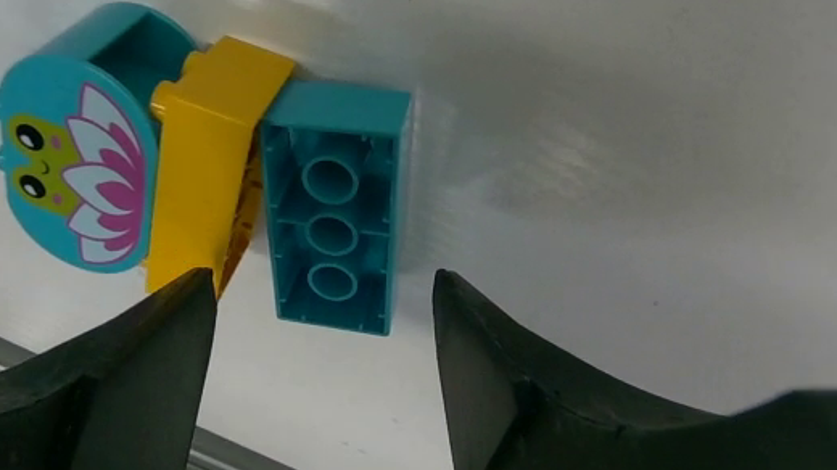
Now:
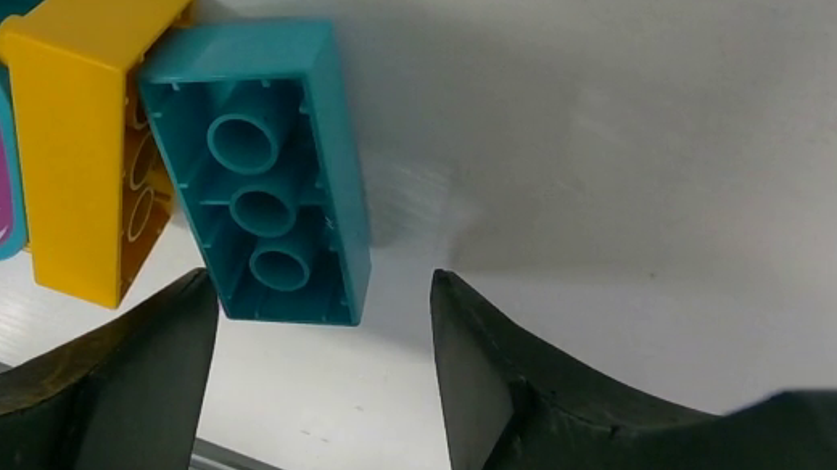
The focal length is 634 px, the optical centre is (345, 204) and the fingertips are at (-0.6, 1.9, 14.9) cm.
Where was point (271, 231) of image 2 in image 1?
[335, 251]
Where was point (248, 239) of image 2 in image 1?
[310, 253]
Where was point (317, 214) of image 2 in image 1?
[377, 242]
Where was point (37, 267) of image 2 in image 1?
[149, 279]
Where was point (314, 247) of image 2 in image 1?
[367, 267]
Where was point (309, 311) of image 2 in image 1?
[349, 319]
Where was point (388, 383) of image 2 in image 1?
[423, 397]
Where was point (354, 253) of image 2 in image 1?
[398, 274]
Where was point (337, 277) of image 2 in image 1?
[380, 293]
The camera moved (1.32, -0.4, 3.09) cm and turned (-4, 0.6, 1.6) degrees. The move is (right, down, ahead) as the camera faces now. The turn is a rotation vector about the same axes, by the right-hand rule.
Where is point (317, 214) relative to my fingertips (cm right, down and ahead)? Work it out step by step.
Match in image 1: (377, 242)
Lens distortion: small
Without the rotation = (377, 242) rotated by (4, -0.6, -1.6) degrees = (371, 197)
Parallax in x = 371 - 317 = 54 px
Pixels from centre = 371 - 345 = 26 px
Depth = (focal length × move right - pixels from centre × move ahead) / parallax = (634 × 1.32 - 26 × 3.09) / 54 = (836.88 - 80.34) / 54 = 756.54 / 54 = 14.0 cm
Right of the camera = (x - centre x) × depth / focal length = (317 - 345) × 14.0 / 634 = -0.6 cm
Down from the camera = (y - centre y) × depth / focal length = (214 - 204) × 14.0 / 634 = 0.2 cm
From the fingertips = (right, down, depth) - fingertips = (-0.6, 0.2, 14.0) - (-0.6, 1.9, 14.9) = (0.0, -1.7, -0.9) cm
If I closed now, would that point be between the fingertips? maybe
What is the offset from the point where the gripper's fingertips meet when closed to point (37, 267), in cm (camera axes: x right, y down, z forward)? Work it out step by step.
Match in image 1: (149, 279)
Lens distortion: small
Without the rotation = (149, 279) rotated by (4, -0.6, -1.6) degrees = (144, 240)
Parallax in x = 144 - 37 = 107 px
Pixels from centre = 144 - 345 = -201 px
Depth = (focal length × move right - pixels from centre × move ahead) / parallax = (634 × 1.32 - (-201) × 3.09) / 107 = (836.88 - (-621.09)) / 107 = 1457.97 / 107 = 13.6 cm
Right of the camera = (x - centre x) × depth / focal length = (37 - 345) × 13.6 / 634 = -6.6 cm
Down from the camera = (y - centre y) × depth / focal length = (267 - 204) × 13.6 / 634 = 1.4 cm
From the fingertips = (right, down, depth) - fingertips = (-6.6, 1.4, 13.6) - (-0.6, 1.9, 14.9) = (-6.0, -0.5, -1.3) cm
If I closed now, would that point be between the fingertips? no
